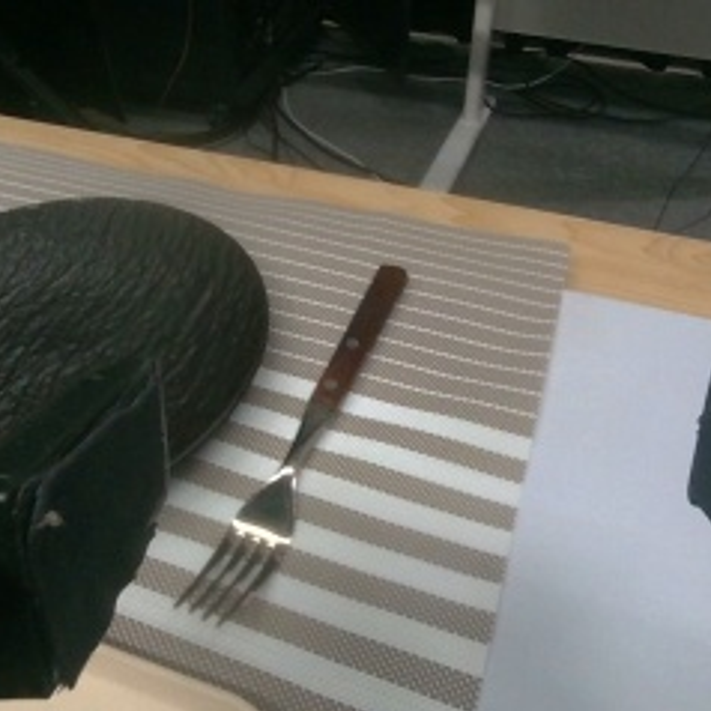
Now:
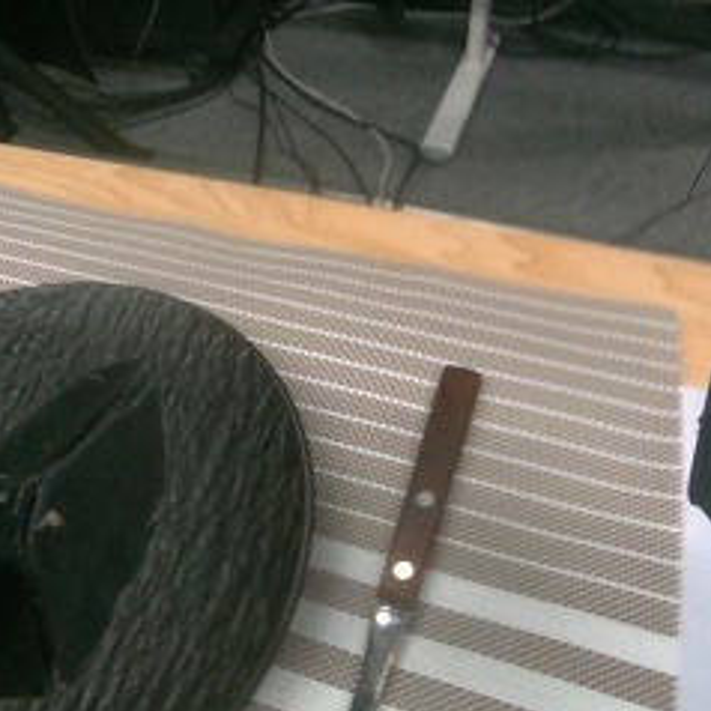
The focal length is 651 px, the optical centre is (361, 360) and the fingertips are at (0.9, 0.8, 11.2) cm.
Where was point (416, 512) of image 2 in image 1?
[345, 352]
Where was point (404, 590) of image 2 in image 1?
[329, 398]
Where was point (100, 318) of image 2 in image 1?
[119, 224]
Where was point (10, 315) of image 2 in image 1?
[51, 219]
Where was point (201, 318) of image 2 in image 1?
[195, 223]
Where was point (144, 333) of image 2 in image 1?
[152, 234]
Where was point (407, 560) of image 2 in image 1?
[333, 379]
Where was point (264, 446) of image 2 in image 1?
[235, 302]
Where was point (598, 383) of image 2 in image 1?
[499, 286]
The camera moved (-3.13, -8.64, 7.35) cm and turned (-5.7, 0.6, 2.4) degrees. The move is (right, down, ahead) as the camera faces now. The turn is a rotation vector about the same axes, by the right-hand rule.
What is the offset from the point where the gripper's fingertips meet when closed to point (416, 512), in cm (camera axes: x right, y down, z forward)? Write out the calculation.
Same point in image 1: (345, 352)
Lens distortion: small
Without the rotation = (345, 352) rotated by (5.7, -0.6, -2.4) degrees = (336, 288)
Parallax in y = 288 - 512 = -224 px
Pixels from centre = 288 - 360 = -72 px
Depth = (focal length · move down - pixels from centre · move ahead) / parallax = (651 · (-8.64) - (-72) · 7.35) / (-224) = (-5624.64 - (-529.2)) / (-224) = -5095.44 / (-224) = 22.7 cm
Right of the camera = (x - centre x) · depth / focal length = (416 - 361) · 22.7 / 651 = 1.9 cm
Down from the camera = (y - centre y) · depth / focal length = (512 - 360) · 22.7 / 651 = 5.3 cm
Offset = (right, down, depth) - fingertips = (1.9, 5.3, 22.7) - (0.9, 0.8, 11.2) = (1.0, 4.5, 11.5) cm
Would the fingertips close on that exact spot? no
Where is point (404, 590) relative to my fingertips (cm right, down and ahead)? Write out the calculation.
Same point in image 1: (329, 398)
Lens distortion: small
Without the rotation = (329, 398) rotated by (5.7, -0.6, -2.4) degrees = (322, 335)
Parallax in y = 335 - 590 = -255 px
Pixels from centre = 335 - 360 = -25 px
Depth = (focal length · move down - pixels from centre · move ahead) / parallax = (651 · (-8.64) - (-25) · 7.35) / (-255) = (-5624.64 - (-183.75)) / (-255) = -5440.89 / (-255) = 21.3 cm
Right of the camera = (x - centre x) · depth / focal length = (404 - 361) · 21.3 / 651 = 1.4 cm
Down from the camera = (y - centre y) · depth / focal length = (590 - 360) · 21.3 / 651 = 7.5 cm
Offset = (right, down, depth) - fingertips = (1.4, 7.5, 21.3) - (0.9, 0.8, 11.2) = (0.5, 6.7, 10.1) cm
Would the fingertips close on that exact spot? no
